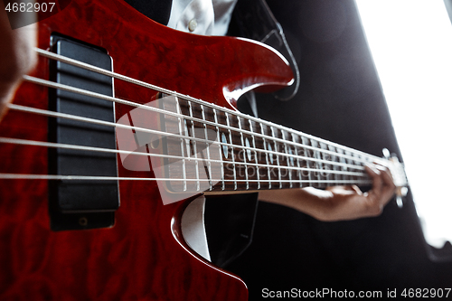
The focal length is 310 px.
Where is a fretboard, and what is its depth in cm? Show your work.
Location: (249, 153)
Edge pixels: (163, 140), (385, 164)
Size in the image = √((385 - 163)² + (164 - 140)²) = 223 px
Real size ≈ 23.8 cm
Distance from the camera = focal length · real size / size in the image = 310 · 23.8 / 223 = 33.1 cm
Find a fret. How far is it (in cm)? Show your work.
Location: (182, 145)
Edge pixels: (177, 98), (185, 191)
Size in the image = √((185 - 177)² + (191 - 98)²) = 93 px
Real size ≈ 8.0 cm
Distance from the camera = focal length · real size / size in the image = 310 · 8.0 / 93 = 26.7 cm
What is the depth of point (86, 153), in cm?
21.0
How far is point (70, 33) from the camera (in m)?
0.22
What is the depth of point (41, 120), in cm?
19.9
